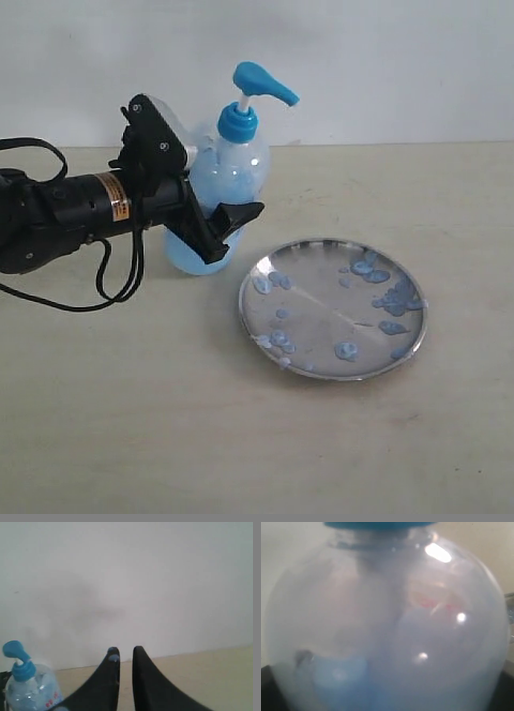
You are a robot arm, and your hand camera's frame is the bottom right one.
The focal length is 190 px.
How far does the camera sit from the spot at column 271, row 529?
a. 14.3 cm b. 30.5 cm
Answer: b
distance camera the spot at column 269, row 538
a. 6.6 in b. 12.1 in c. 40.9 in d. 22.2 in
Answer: b
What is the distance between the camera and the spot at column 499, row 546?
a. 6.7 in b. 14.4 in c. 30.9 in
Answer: b
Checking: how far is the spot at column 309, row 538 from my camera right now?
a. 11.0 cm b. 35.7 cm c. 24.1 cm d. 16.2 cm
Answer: b
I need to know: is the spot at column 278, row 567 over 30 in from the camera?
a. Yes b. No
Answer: b
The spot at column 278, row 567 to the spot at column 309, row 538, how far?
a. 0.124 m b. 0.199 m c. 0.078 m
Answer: c
